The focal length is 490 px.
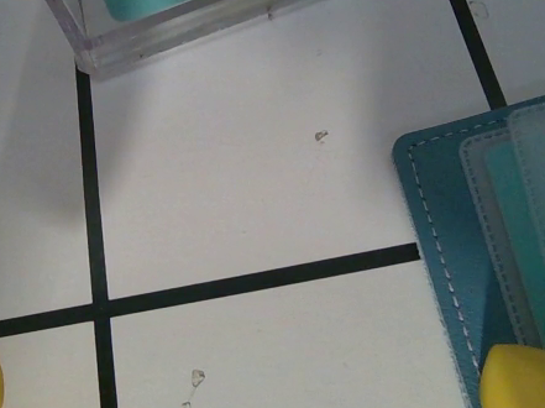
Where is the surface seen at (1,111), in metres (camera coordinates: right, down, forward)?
(-0.074, -0.025, 0.127)

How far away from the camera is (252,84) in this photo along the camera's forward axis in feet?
0.41

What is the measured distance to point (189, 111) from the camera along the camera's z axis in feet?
0.40

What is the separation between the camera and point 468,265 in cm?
10.4

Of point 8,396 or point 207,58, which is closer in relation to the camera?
point 8,396

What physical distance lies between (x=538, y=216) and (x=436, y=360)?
0.04 metres

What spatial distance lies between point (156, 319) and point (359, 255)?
47mm

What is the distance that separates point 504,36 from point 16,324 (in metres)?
0.14

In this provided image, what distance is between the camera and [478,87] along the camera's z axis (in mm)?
119

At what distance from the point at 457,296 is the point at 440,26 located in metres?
0.07

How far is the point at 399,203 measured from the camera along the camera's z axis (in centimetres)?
11.3

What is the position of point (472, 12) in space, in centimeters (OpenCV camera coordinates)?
(5.0, -4.8, 12.5)

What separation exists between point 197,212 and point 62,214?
0.03m

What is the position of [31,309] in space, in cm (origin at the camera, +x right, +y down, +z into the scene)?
(-5.7, 2.5, 11.1)

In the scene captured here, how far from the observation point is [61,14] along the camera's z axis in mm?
113

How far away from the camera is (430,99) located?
0.12 m

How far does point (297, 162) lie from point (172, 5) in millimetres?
51

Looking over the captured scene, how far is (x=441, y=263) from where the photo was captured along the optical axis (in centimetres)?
10.6

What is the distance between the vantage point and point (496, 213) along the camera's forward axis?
106 millimetres

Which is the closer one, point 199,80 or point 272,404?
point 272,404
